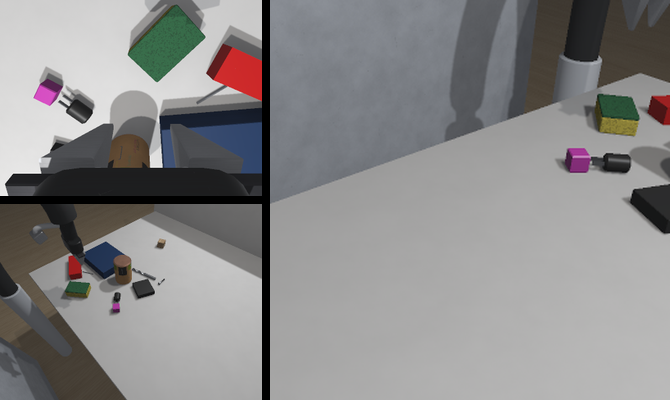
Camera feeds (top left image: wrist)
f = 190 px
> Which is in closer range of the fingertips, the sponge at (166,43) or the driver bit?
the sponge
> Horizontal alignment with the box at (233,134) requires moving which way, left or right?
right
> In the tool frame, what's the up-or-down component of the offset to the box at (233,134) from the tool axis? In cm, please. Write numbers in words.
down ten centimetres
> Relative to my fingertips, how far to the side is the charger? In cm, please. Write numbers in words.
left ten centimetres
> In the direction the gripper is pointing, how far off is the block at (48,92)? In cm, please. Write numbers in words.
fourteen centimetres
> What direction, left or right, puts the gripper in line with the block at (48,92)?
left
